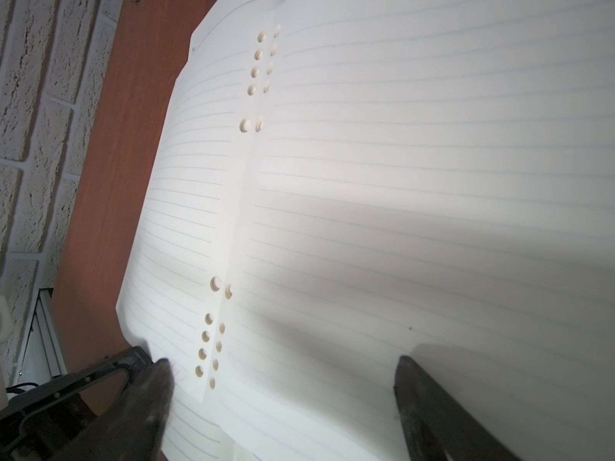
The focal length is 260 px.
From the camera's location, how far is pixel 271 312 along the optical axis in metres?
0.13

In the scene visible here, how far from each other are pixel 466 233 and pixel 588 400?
0.05m

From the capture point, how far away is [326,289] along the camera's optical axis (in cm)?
11.7

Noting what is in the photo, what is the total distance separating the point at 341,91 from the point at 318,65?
0.02 metres

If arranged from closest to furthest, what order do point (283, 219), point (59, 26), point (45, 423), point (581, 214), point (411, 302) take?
point (581, 214) → point (411, 302) → point (283, 219) → point (45, 423) → point (59, 26)

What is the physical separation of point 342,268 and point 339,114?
0.06 meters

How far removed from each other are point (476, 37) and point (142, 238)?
0.24 metres

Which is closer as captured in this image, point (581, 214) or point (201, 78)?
point (581, 214)

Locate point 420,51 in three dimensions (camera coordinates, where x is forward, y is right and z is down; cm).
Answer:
(10.4, 4.4, -6.5)

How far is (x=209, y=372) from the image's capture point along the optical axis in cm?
14.7

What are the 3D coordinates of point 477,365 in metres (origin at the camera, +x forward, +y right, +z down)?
(0.089, 0.054, 0.041)

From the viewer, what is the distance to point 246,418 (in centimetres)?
13.4

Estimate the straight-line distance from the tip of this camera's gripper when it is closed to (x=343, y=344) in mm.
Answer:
28

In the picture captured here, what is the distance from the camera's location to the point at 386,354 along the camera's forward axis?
0.10 m

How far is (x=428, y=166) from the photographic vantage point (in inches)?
3.90

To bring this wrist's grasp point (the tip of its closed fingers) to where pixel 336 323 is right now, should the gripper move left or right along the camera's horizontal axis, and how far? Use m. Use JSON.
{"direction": "right", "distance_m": 0.020}

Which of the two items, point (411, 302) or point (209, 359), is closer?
point (411, 302)

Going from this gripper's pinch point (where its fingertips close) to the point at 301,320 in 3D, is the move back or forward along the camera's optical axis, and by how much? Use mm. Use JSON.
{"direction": "forward", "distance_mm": 26}

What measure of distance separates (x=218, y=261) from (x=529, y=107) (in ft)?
0.48

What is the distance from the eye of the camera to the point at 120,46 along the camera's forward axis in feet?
1.14

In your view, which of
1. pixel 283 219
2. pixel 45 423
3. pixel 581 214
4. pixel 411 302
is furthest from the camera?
pixel 45 423

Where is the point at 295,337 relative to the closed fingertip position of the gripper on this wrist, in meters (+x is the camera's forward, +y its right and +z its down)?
(0.027, 0.001, -0.002)

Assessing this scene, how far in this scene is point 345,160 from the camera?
0.377ft

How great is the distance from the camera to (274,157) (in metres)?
0.13

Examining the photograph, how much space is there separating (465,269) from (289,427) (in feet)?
0.33

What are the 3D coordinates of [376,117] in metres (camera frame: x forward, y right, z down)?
(0.110, 0.028, -0.044)

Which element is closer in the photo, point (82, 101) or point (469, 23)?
point (469, 23)
